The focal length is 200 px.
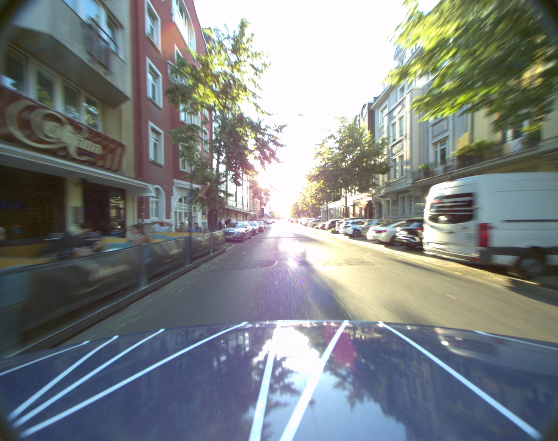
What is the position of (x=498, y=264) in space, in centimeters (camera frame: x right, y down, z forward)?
(512, 97, 460)

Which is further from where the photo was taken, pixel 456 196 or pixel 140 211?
pixel 140 211

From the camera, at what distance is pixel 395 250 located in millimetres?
9999

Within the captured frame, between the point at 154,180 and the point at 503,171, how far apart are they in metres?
19.7

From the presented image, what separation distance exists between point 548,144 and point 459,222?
666cm

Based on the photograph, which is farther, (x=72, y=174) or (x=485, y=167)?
(x=485, y=167)

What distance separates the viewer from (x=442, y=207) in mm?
5744

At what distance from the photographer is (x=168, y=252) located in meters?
4.77

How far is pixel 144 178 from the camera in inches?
428

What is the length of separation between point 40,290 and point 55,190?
7.15 meters

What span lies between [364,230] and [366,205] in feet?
50.5

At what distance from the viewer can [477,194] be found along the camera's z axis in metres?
4.83

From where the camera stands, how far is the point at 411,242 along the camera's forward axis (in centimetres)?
862

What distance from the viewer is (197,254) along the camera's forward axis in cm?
644

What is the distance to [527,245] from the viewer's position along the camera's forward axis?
4.59 m

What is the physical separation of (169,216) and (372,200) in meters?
23.7

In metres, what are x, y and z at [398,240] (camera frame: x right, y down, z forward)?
(5.69, 0.87, 9.42)

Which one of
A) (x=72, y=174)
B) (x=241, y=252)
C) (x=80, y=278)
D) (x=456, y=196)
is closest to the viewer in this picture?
(x=80, y=278)

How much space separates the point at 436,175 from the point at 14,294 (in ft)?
67.3

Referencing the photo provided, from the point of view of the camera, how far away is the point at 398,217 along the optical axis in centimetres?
2030

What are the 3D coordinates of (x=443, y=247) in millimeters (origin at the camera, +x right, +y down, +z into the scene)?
(4708, 720, 5635)

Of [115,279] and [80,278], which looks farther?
[115,279]

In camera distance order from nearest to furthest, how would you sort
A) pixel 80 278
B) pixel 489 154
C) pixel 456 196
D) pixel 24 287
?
pixel 24 287
pixel 80 278
pixel 456 196
pixel 489 154
